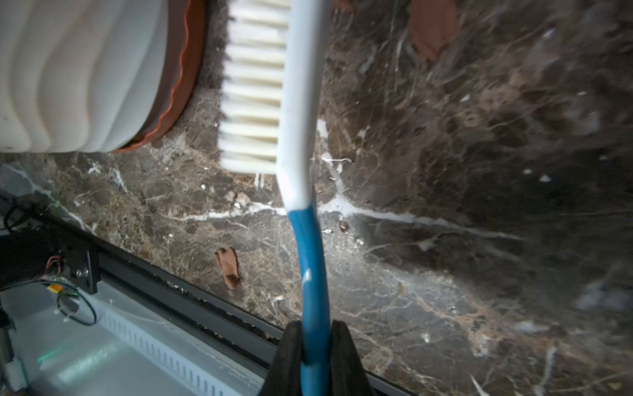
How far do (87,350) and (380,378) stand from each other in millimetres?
449

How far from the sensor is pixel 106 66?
0.128m

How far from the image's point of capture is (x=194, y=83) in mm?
176

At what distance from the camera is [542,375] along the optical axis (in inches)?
4.89

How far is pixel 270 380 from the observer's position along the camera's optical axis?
63 mm

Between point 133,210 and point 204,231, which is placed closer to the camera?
point 204,231

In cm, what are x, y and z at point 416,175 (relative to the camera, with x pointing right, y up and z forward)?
(6.1, 1.6, 13.2)

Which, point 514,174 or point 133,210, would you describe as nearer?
point 514,174

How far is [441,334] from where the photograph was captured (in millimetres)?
141

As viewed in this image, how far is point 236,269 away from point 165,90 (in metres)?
0.141

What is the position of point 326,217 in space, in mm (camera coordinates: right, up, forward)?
(10, -9, 158)

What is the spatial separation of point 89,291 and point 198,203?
237mm

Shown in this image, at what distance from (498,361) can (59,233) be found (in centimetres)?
49.1

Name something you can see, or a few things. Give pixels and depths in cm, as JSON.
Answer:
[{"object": "brush", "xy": [310, 256], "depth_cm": 7.6}]

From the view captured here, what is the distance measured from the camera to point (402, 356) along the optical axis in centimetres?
15.4

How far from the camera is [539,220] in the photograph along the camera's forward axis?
4.47 inches

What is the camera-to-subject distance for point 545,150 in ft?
0.355
